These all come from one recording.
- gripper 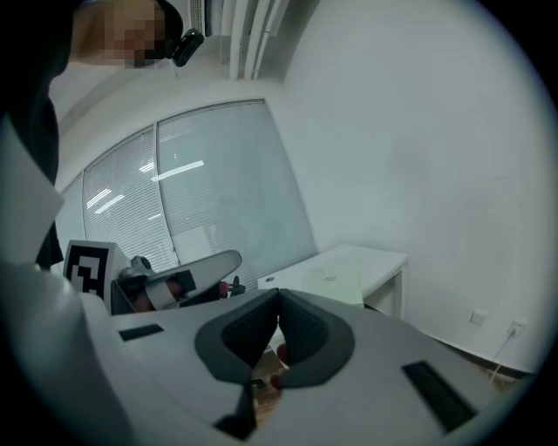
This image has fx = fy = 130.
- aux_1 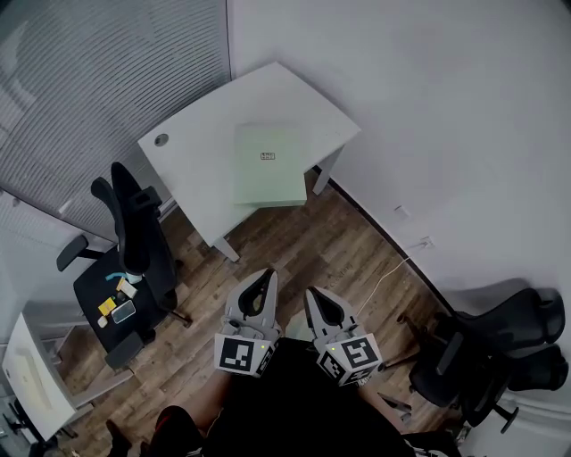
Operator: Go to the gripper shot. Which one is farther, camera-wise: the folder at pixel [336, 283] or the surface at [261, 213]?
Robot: surface at [261, 213]
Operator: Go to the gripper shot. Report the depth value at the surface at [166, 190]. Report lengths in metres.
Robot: 0.830
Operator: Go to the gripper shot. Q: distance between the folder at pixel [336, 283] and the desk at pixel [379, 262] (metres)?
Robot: 0.322
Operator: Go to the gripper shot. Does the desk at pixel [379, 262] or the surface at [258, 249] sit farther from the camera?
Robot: surface at [258, 249]
